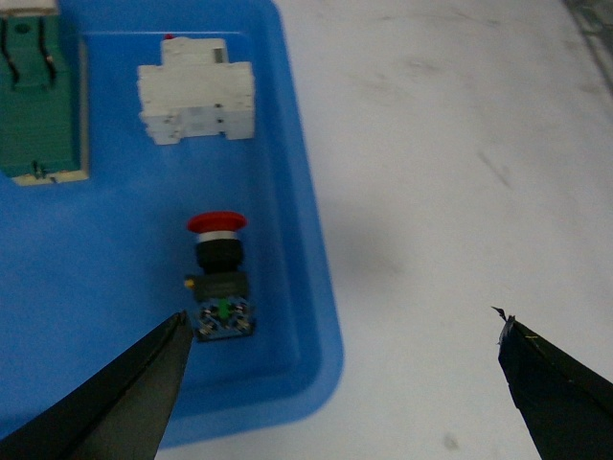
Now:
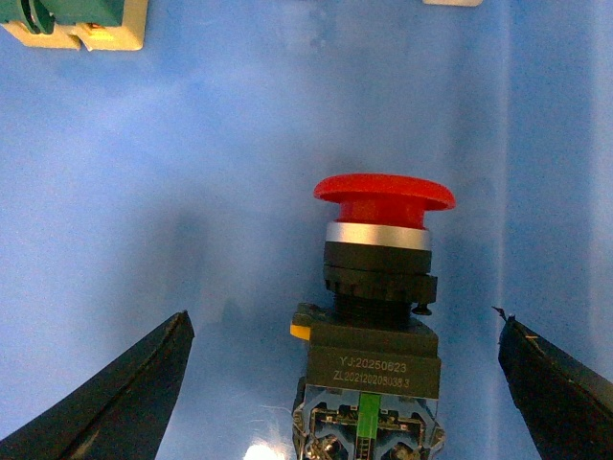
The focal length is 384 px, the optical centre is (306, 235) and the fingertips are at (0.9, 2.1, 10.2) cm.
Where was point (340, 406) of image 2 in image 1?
[211, 307]
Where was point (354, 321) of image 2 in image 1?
[212, 272]
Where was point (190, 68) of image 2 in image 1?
[116, 183]
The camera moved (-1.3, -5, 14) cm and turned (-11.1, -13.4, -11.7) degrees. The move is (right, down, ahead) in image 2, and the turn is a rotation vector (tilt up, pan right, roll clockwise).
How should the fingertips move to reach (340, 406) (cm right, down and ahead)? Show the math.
Same point in image 1: (211, 307)
Lens distortion: small
Corrected for the turn = (211, 307) rotated by (11.1, 13.4, 11.7) degrees = (298, 220)
Disparity in y = 220 - 406 = -186 px
Pixels from centre = 220 - 235 = -15 px
Depth = (focal length * move down - pixels from centre * move ahead) / disparity = (384 * (-5) - (-15) * 14) / (-186) = (-1920 - (-210)) / (-186) = -1710 / (-186) = 9.2 cm
Right of the camera = (x - centre x) * depth / focal length = (340 - 306) * 9.2 / 384 = 0.8 cm
Down from the camera = (y - centre y) * depth / focal length = (406 - 235) * 9.2 / 384 = 4.1 cm
Offset = (right, down, depth) - fingertips = (0.8, 4.1, 9.2) - (0.9, 2.1, 10.2) = (-0.1, 2.0, -1.0) cm
Is that point where the fingertips would close? maybe
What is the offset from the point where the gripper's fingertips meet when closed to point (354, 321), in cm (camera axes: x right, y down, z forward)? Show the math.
Same point in image 1: (212, 272)
Lens distortion: small
Corrected for the turn = (212, 272) rotated by (11.1, 13.4, 11.7) degrees = (305, 187)
Disparity in y = 187 - 321 = -134 px
Pixels from centre = 187 - 235 = -48 px
Depth = (focal length * move down - pixels from centre * move ahead) / disparity = (384 * (-5) - (-48) * 14) / (-134) = (-1920 - (-672)) / (-134) = -1248 / (-134) = 9.3 cm
Right of the camera = (x - centre x) * depth / focal length = (354 - 306) * 9.3 / 384 = 1.2 cm
Down from the camera = (y - centre y) * depth / focal length = (321 - 235) * 9.3 / 384 = 2.1 cm
Offset = (right, down, depth) - fingertips = (1.2, 2.1, 9.3) - (0.9, 2.1, 10.2) = (0.3, 0.0, -0.9) cm
Is that point where the fingertips would close? yes
